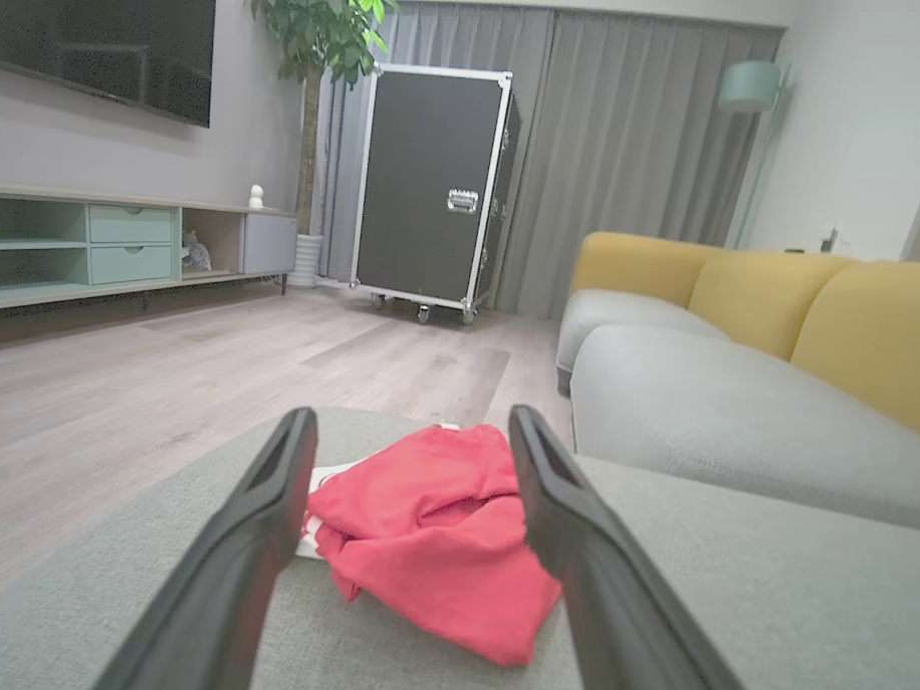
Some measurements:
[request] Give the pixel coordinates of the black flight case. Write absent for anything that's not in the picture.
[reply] (434, 190)
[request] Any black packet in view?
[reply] No.
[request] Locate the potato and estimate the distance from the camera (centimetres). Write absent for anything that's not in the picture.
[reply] absent
